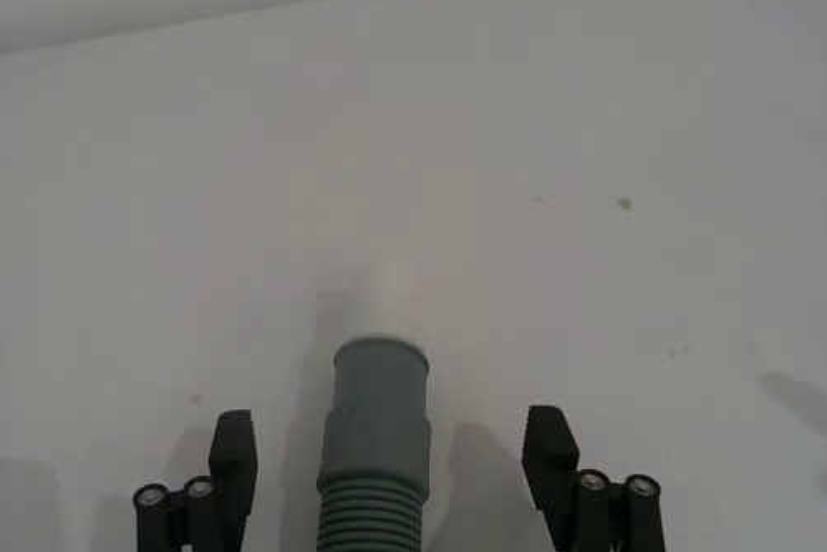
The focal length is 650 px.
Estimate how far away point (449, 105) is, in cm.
26.4
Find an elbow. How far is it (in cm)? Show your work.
Location: (373, 494)
Edge pixels: (321, 454), (429, 458)
Size in the image = √((429 - 321)² + (458 - 454)²) = 108 px
Actual size ≈ 2.6 cm
Depth = focal length × actual size / size in the image = 650 × 2.6 / 108 = 15.6 cm
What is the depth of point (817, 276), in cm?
23.6
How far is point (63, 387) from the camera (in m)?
0.202
